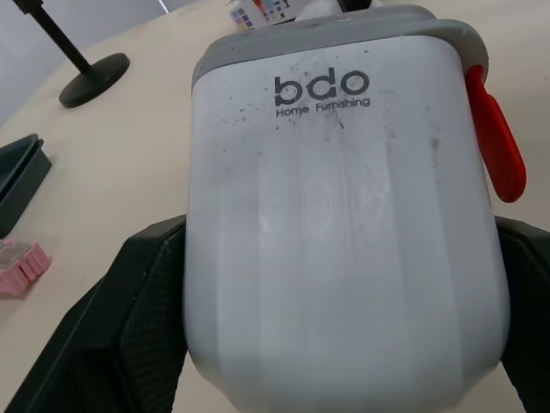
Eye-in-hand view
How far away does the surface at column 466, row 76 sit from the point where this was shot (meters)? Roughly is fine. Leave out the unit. 0.09
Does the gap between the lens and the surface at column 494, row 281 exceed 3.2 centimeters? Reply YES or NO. YES.
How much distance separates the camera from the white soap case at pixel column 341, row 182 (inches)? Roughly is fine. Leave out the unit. 3
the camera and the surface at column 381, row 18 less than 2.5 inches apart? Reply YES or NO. NO.
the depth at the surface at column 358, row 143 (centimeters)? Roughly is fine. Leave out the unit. 7
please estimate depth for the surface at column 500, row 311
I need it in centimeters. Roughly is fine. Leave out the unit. 7
